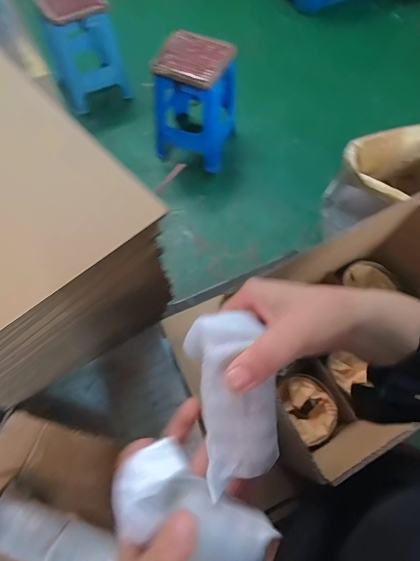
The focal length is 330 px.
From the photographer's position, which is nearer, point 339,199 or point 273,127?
point 339,199

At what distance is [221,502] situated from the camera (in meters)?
0.222

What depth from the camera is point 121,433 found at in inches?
18.22

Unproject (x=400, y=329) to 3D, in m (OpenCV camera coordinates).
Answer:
(0.147, 0.038, 0.255)

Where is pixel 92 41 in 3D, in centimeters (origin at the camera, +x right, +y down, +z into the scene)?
(-57.4, -116.1, 160.8)

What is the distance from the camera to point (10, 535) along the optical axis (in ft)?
1.267

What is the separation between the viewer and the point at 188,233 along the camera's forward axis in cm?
144.7

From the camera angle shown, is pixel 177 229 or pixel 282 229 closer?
pixel 177 229

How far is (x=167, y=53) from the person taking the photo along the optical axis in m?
1.341

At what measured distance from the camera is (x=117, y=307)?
422 mm

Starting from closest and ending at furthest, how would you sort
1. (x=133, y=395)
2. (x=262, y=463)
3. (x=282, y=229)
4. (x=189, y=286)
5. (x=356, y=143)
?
(x=262, y=463)
(x=133, y=395)
(x=356, y=143)
(x=189, y=286)
(x=282, y=229)

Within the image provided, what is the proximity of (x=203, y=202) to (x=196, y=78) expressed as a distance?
508mm

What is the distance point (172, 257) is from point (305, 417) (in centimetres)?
90.3

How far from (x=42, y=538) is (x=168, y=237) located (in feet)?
3.683

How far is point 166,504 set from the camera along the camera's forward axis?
0.209 metres

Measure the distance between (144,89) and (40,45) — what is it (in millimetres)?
517

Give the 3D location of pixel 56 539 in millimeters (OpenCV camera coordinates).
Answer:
(-182, 307, 391)

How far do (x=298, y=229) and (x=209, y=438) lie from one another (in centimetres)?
151.2

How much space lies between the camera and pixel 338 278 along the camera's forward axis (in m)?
0.684

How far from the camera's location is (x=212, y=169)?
1.620 metres

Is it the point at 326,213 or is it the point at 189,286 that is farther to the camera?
the point at 189,286

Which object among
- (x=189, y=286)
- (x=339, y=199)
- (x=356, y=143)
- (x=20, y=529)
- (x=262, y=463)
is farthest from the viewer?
(x=189, y=286)

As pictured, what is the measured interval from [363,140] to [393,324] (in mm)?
841
